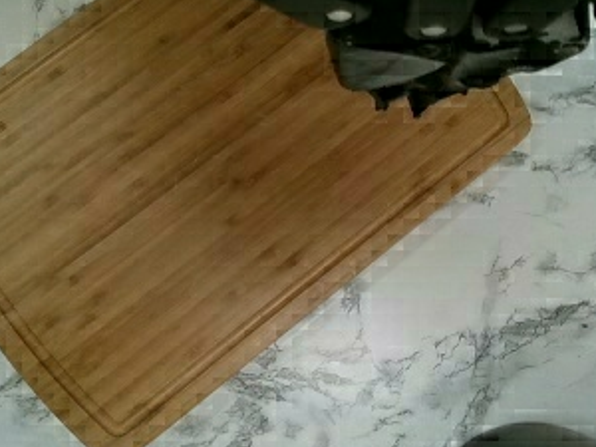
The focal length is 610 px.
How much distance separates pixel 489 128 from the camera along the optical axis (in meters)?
0.460

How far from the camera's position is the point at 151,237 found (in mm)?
447

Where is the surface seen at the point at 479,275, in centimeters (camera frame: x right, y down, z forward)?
(13.5, 3.8, 45.9)

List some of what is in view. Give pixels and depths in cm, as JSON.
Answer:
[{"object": "board", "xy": [191, 209], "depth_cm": 45.0}]

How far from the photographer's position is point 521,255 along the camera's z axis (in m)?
0.462

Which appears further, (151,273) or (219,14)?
(219,14)

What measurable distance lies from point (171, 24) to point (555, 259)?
1.124 feet

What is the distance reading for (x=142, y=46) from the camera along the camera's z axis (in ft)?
1.546

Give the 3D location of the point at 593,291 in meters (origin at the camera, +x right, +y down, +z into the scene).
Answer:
(0.219, 0.050, 0.460)

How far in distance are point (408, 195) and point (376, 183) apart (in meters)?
0.025

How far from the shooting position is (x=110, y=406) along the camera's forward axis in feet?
1.414

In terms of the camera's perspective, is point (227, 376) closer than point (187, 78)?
Yes

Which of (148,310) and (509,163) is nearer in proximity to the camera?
(148,310)

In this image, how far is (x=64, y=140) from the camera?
459mm

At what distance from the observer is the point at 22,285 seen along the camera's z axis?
0.442m

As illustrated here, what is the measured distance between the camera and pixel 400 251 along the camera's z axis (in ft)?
1.508

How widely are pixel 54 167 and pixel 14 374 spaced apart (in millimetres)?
152

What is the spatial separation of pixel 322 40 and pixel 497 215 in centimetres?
18.9
